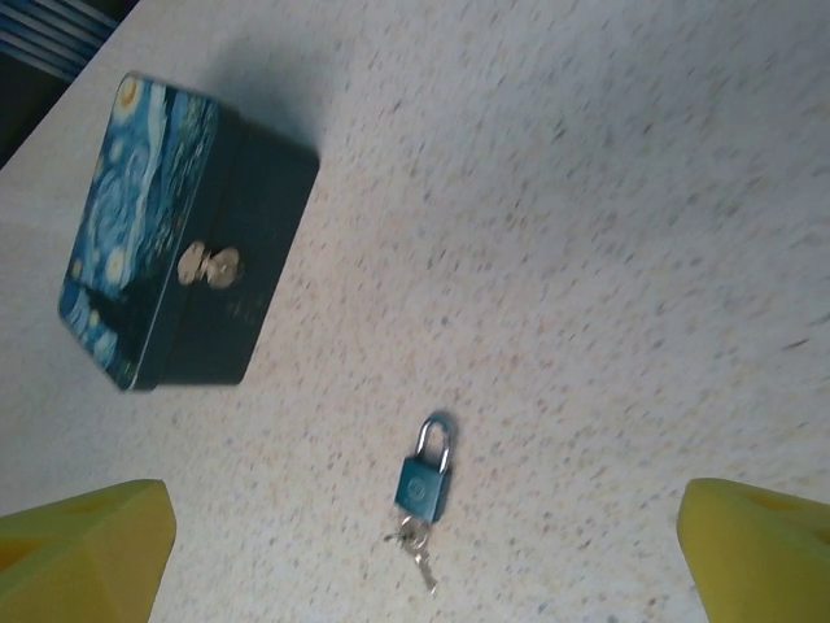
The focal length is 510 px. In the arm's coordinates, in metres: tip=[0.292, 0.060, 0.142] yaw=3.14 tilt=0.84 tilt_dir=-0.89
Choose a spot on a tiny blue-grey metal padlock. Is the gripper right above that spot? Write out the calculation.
Tiny blue-grey metal padlock: pixel (422, 484)
Where the gripper would land: (619, 445)
Gap right in the image ≈ -0.092 m
Gap up in the image ≈ -0.021 m
Image right, in the arm's axes = (cos(yaw), sin(yaw)) = (cos(3.14), sin(3.14)) = (-1.000, 0.002)
Image up, in the arm's axes = (-sin(yaw), cos(yaw)) = (-0.002, -1.000)
Move = gap right × image right + gap up × image up = -0.092 × (-1.000, 0.002) + (-0.021) × (-0.002, -1.000) = (0.092, 0.021) m
Target = tip + move = (0.292, 0.060) + (0.092, 0.021) = (0.384, 0.081) m
Length of the move = √(0.092² + 0.021²) = 0.094 m
Lined up (within 0.02 m)? 0.094 ≥ 0.02, so no
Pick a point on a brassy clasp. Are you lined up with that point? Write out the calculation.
Brassy clasp: pixel (209, 264)
Where the gripper would land: (619, 445)
Gap right in the image ≈ -0.202 m
Gap up in the image ≈ 0.096 m
Image right, in the arm's axes = (cos(yaw), sin(yaw)) = (cos(3.14), sin(3.14)) = (-1.000, 0.002)
Image up, in the arm's axes = (-sin(yaw), cos(yaw)) = (-0.002, -1.000)
Move = gap right × image right + gap up × image up = -0.202 × (-1.000, 0.002) + 0.096 × (-0.002, -1.000) = (0.202, -0.096) m
Target = tip + move = (0.292, 0.060) + (0.202, -0.096) = (0.494, -0.036) m
Length of the move = √(0.202² + (-0.096)²) = 0.224 m
Lined up (within 0.02 m)? 0.224 ≥ 0.02, so no
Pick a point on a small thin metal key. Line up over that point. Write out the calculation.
Small thin metal key: pixel (415, 552)
Where the gripper would land: (619, 445)
Gap right in the image ≈ -0.101 m
Gap up in the image ≈ -0.056 m
Image right, in the arm's axes = (cos(yaw), sin(yaw)) = (cos(3.14), sin(3.14)) = (-1.000, 0.002)
Image up, in the arm's axes = (-sin(yaw), cos(yaw)) = (-0.002, -1.000)
Move = gap right × image right + gap up × image up = -0.101 × (-1.000, 0.002) + (-0.056) × (-0.002, -1.000) = (0.101, 0.056) m
Target = tip + move = (0.292, 0.060) + (0.101, 0.056) = (0.393, 0.116) m
Length of the move = √(0.101² + 0.056²) = 0.115 m
Lined up before the move (within 0.02 m)? 0.115 ≥ 0.02, so no
